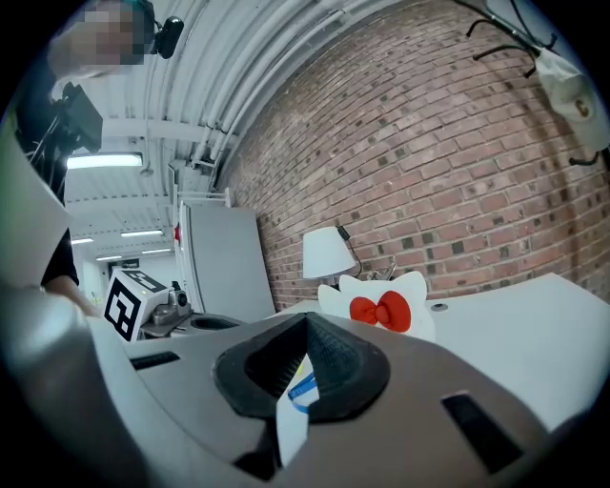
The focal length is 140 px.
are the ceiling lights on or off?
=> they're on
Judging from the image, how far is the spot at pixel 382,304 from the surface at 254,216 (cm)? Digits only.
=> 112.4
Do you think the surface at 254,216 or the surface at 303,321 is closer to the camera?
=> surface at 303,321
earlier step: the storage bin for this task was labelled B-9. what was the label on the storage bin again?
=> the storage bin was labelled B-9.
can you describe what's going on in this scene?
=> it's a fisheye view from a gripper in a room with a brick wall and a white ceiling with pipes. there's a white table with a white cat-shaped item with a red bow, a lamp with a white shade behind it, and a black-and-white marker cube off to the left. a person with a blurred face is standing at the upper left.
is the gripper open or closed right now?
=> it's hard to tell for sure, but the dark jaws look at least partly open with a gap between them.
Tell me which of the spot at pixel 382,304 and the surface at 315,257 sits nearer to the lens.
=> spot at pixel 382,304
